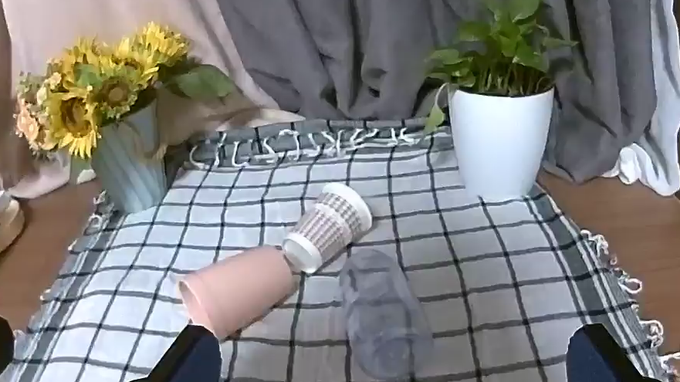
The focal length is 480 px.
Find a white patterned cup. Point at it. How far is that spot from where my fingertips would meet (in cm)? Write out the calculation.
Where the fingertips would meet: pixel (396, 331), depth ≈ 12.9 cm
White patterned cup: pixel (329, 227), depth ≈ 52.3 cm
Forward = object depth - fingertip depth = 52.3 - 12.9 = 39.4 cm
Right of the fingertips ≈ -7.1 cm
Down from the fingertips ≈ -0.7 cm
Straight-line distance = sqrt(forward^2 + right^2 + down^2) = sqrt(39.4^2 + (-7.1)^2 + (-0.7)^2) = 40.0 cm
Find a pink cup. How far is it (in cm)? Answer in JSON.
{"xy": [235, 284], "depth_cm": 43.6}
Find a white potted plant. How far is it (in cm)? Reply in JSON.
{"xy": [499, 139], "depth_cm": 57.9}
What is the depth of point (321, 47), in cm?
70.3
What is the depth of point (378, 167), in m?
0.731
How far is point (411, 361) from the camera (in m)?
0.415
